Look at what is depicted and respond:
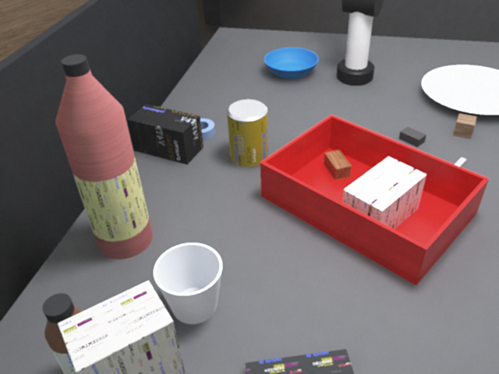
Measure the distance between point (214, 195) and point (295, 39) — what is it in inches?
27.89

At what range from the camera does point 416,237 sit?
759mm

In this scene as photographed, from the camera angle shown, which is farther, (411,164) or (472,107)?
(472,107)

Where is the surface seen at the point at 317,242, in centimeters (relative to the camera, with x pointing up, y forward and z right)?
(-8.8, 76.2, 10.8)

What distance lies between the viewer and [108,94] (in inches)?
24.63

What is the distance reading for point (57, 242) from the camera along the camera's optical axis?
0.90 metres

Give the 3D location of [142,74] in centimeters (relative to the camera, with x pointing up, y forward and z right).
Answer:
(27.0, 115.7, -25.7)

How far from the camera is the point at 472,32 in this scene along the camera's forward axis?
11.287ft

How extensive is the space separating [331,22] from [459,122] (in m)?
2.97

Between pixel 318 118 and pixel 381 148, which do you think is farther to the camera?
pixel 318 118

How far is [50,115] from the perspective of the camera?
83.3 centimetres

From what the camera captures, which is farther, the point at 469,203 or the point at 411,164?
the point at 411,164

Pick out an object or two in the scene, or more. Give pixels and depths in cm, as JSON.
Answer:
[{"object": "plate", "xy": [465, 88], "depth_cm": 111.7}, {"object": "box", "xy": [387, 192], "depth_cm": 73.2}]

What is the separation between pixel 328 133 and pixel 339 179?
103 millimetres

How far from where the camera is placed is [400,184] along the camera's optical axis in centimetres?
74.6

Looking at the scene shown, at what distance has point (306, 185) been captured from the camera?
0.76 meters

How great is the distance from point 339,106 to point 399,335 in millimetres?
590

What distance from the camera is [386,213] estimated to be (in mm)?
718
